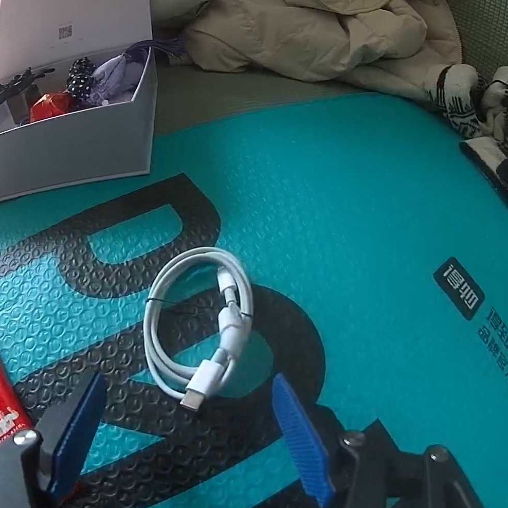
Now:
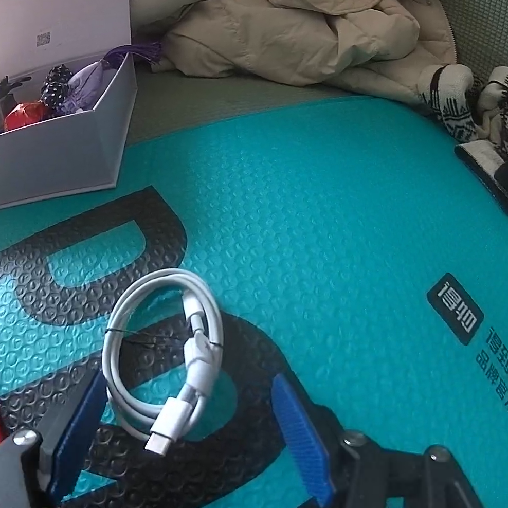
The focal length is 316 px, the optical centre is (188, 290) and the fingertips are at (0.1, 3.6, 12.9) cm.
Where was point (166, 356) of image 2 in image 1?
[207, 323]
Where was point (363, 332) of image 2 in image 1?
[379, 303]
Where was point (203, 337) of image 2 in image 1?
[236, 307]
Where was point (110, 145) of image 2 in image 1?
[140, 134]
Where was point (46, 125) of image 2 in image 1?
[76, 116]
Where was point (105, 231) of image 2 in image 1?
[142, 213]
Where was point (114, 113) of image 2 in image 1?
[142, 105]
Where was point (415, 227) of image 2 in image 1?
[422, 215]
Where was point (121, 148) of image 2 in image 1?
[150, 138]
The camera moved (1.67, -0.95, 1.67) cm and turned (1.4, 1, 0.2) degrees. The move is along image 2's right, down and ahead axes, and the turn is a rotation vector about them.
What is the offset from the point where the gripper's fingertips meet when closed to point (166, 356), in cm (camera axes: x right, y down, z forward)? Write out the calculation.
Match in image 1: (207, 323)
Lens distortion: small
Corrected for the turn = (207, 323) rotated by (-1.4, -1, -0.2) degrees = (202, 331)
Parallax in x = 202 - 166 = 36 px
Pixels from centre = 202 - 188 = 14 px
Depth = (focal length * move right - pixels from centre * move ahead) / parallax = (316 * 1.67 - 14 * 1.67) / 36 = (527.72 - 23.38) / 36 = 504.34 / 36 = 14.0 cm
Right of the camera = (x - centre x) * depth / focal length = (166 - 188) * 14.0 / 316 = -1.0 cm
Down from the camera = (y - centre y) * depth / focal length = (356 - 290) * 14.0 / 316 = 2.9 cm
From the fingertips = (right, down, depth) - fingertips = (-1.0, 2.9, 14.0) - (0.1, 3.6, 12.9) = (-1.1, -0.7, 1.1) cm
Would closing now pinch that exact spot? maybe
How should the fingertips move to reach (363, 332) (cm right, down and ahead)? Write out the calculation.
Match in image 1: (379, 303)
Lens distortion: too large to triangulate
Depth by eye ≈ 13.5 cm
Right of the camera ≈ 8.5 cm
Down from the camera ≈ 2.1 cm
From the fingertips = (right, down, depth) - fingertips = (8.5, 2.1, 13.5) - (0.1, 3.6, 12.9) = (8.4, -1.5, 0.6) cm
Would closing now pinch that exact spot? no
